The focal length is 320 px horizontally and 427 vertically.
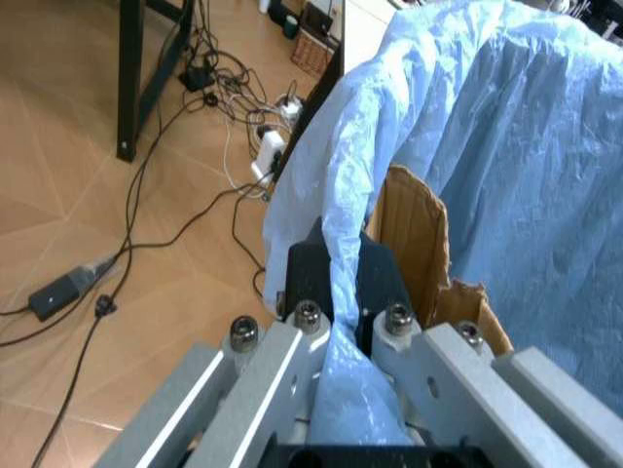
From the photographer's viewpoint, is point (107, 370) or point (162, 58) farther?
point (162, 58)

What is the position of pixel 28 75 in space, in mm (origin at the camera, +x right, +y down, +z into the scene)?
(-1049, -447, 1161)

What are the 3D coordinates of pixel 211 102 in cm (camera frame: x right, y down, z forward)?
(-48.4, -48.6, 152.6)

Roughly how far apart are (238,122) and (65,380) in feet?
3.502

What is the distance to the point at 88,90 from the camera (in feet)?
4.096

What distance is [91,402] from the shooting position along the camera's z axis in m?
0.784

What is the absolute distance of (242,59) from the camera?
1.865 meters

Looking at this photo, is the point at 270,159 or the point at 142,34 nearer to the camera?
the point at 142,34

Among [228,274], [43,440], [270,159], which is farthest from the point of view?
[270,159]

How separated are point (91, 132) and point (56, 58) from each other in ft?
1.097

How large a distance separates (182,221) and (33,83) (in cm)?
67.5

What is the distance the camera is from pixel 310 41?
6.665 feet

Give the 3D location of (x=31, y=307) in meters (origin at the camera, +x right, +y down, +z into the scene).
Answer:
(-0.724, 0.137, 0.808)

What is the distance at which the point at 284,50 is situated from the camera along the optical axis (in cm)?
215.6

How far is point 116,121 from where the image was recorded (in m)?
1.233

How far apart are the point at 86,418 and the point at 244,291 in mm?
513

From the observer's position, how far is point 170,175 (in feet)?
4.020

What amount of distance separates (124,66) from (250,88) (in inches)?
33.82

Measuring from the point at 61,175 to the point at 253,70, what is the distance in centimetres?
112.0

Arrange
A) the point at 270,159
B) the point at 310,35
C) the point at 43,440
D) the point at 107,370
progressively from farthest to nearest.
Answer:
1. the point at 310,35
2. the point at 270,159
3. the point at 107,370
4. the point at 43,440

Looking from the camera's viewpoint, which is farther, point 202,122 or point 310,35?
point 310,35

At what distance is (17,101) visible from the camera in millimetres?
1091

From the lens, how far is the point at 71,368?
2.625 feet
